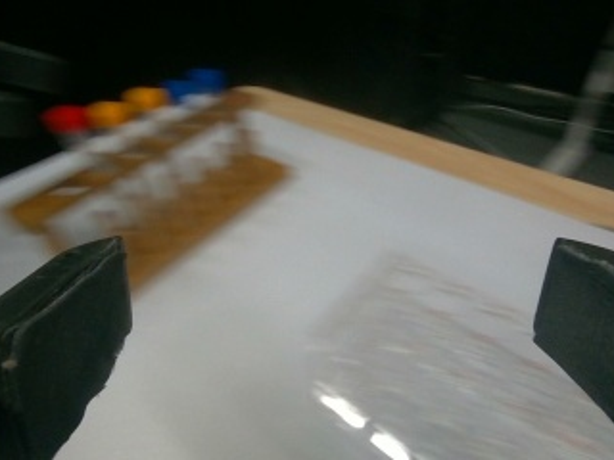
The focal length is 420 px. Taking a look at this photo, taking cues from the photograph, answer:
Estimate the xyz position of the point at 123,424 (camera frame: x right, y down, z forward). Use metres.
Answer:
(-0.111, 0.118, 0.246)

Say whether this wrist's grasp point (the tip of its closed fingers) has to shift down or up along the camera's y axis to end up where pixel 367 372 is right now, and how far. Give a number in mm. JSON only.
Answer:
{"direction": "down", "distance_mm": 83}

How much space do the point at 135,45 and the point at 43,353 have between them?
1.101m

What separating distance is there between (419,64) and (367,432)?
60.23 inches

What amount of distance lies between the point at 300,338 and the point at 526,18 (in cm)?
209.4

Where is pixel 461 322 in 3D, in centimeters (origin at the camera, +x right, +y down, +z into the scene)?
(10.7, 6.5, 29.5)

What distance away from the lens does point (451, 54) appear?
1.523 m

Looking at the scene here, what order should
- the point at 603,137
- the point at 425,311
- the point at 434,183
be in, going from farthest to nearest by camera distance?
the point at 603,137 → the point at 434,183 → the point at 425,311

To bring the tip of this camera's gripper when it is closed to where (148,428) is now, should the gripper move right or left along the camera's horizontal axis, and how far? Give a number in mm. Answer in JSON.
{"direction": "left", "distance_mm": 99}

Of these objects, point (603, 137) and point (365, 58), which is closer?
point (365, 58)

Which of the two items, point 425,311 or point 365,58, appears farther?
point 365,58

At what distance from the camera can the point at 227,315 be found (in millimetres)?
308

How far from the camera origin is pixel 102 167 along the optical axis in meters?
0.309

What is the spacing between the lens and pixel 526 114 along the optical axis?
1839mm

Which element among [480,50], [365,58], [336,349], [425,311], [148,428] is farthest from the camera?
[480,50]

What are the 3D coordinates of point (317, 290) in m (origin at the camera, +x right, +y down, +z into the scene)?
(0.008, 0.047, 0.323)

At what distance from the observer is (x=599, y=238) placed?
1.157 ft

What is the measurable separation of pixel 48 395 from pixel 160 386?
0.739 feet

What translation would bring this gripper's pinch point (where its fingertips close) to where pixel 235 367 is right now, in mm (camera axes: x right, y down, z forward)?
(-52, 83, 162)

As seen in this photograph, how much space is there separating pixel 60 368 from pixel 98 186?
10.47 inches

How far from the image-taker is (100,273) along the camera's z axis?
0.245 ft

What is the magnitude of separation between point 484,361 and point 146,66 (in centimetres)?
105.2

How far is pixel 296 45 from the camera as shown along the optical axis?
1533 millimetres

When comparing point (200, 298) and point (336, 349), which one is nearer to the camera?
point (336, 349)

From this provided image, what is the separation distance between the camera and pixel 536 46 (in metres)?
1.898

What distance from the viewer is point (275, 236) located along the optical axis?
0.372 meters

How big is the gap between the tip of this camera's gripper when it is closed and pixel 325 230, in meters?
0.263
